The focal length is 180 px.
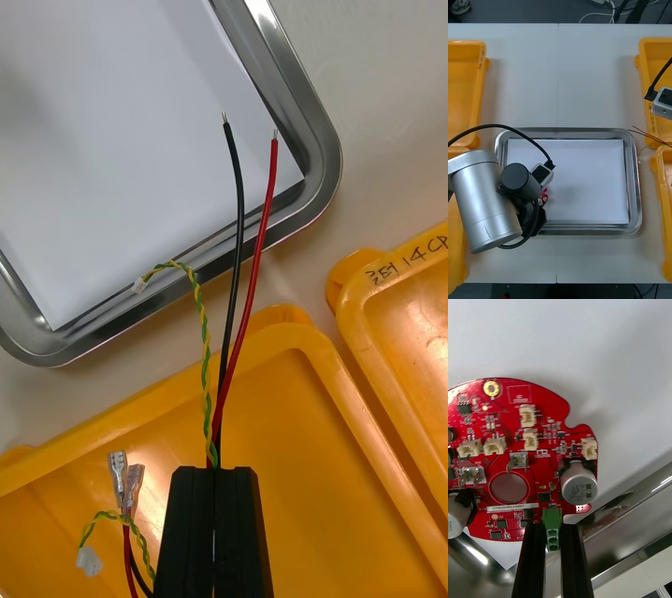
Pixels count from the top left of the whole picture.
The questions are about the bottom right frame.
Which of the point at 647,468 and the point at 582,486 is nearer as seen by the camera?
the point at 582,486

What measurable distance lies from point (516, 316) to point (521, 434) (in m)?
0.056

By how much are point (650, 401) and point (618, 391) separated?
0.070 feet

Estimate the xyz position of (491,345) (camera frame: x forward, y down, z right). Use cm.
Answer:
(9.0, -4.9, -3.1)

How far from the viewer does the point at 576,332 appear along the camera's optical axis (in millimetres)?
91

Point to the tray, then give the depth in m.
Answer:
(635, 523), 0.117 m

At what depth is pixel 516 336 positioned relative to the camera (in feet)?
0.294

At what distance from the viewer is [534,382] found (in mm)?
97

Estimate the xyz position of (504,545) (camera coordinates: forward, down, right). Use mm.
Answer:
(128, 71, -36)

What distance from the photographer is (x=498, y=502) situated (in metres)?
0.105

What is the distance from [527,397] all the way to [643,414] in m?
0.070

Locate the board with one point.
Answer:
[513, 453]

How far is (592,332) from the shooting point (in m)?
0.092

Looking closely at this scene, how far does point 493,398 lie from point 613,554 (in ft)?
0.370

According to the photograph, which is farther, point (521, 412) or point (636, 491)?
point (636, 491)

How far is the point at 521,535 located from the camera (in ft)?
0.375

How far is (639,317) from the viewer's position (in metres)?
0.092

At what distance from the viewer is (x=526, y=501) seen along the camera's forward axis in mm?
107
